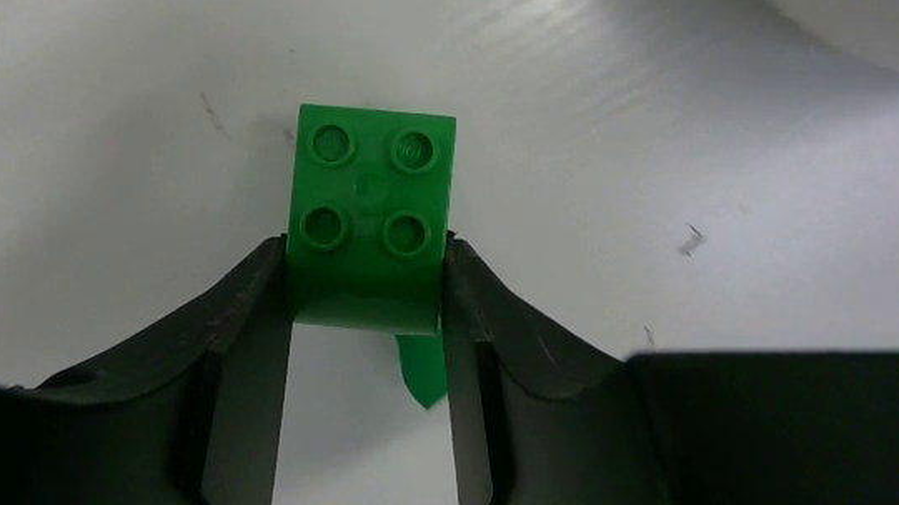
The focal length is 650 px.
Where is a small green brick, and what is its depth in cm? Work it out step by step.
Position in the image: (373, 170)
Edge pixels: (359, 326), (378, 110)
Span in the image = sqrt((378 - 359)**2 + (326 - 110)**2) = 217 px
Real span ~ 4.4 cm
Depth = focal length * real span / span in the image = 650 * 4.4 / 217 = 13.2 cm
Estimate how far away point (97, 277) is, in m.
0.180
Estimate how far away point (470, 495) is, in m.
0.093
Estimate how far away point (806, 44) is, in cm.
15.9
